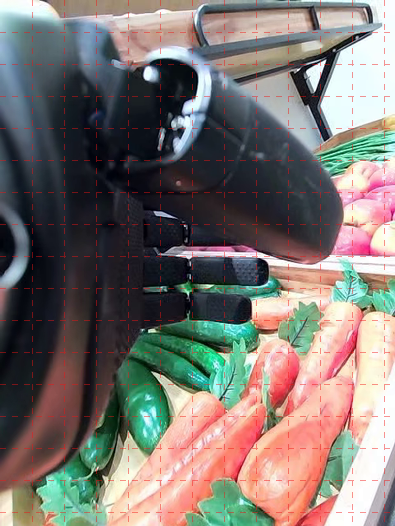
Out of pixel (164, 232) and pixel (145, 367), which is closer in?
pixel (164, 232)

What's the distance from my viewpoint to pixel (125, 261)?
~7 centimetres

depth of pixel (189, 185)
~6 centimetres

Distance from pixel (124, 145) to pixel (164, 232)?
~9 centimetres

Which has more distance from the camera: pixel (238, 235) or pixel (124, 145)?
pixel (238, 235)

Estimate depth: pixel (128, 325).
~7 centimetres

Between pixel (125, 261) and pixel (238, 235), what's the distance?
~3 centimetres

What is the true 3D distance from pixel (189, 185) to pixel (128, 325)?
~4 centimetres

